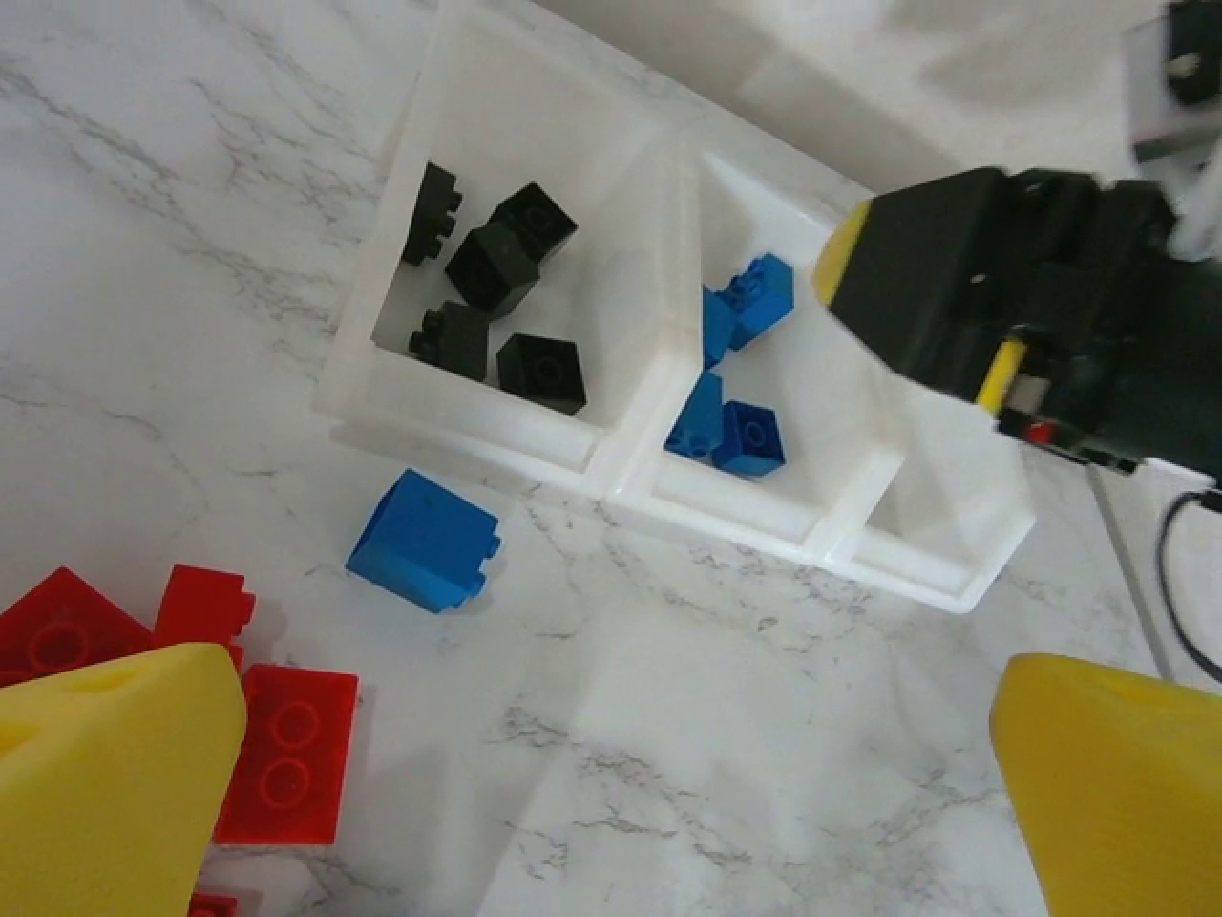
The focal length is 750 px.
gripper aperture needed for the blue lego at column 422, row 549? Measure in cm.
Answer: Probably around 4.0 cm.
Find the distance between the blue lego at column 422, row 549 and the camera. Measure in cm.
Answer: It's about 25.4 cm away.
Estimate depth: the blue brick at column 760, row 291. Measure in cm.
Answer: Roughly 40.1 cm from the viewpoint.
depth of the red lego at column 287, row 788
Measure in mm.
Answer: 213 mm.
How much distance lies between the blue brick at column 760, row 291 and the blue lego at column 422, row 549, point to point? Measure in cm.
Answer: approx 23.9 cm
